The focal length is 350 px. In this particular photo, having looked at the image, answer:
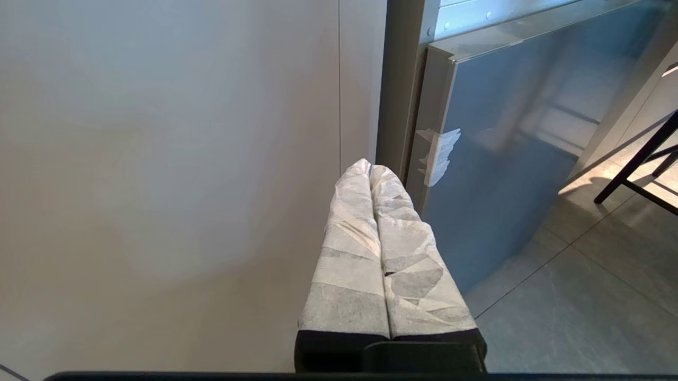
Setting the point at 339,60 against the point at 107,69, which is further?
the point at 339,60

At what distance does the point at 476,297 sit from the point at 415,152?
735 mm

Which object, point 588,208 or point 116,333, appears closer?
point 116,333

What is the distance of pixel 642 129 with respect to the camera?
155.0 cm

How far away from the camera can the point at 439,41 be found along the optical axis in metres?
0.427

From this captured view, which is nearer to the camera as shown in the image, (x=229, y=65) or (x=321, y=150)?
(x=229, y=65)

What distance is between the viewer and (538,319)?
3.292 feet

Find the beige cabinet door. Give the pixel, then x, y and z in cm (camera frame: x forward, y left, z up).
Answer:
(169, 159), at (33.7, 16.8, 3.5)

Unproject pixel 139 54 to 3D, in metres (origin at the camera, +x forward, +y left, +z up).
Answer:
(0.272, 0.161, 0.113)

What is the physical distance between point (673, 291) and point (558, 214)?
0.390 m

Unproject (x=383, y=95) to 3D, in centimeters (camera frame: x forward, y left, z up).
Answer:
(49.2, -6.2, 14.3)

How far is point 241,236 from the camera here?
0.458m

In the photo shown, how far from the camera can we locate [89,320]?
400 mm

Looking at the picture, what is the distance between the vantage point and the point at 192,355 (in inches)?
22.57

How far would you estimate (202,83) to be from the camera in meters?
0.313

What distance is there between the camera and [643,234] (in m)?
1.224

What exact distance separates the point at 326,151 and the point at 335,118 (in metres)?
0.047

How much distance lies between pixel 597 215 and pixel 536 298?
1.662 feet
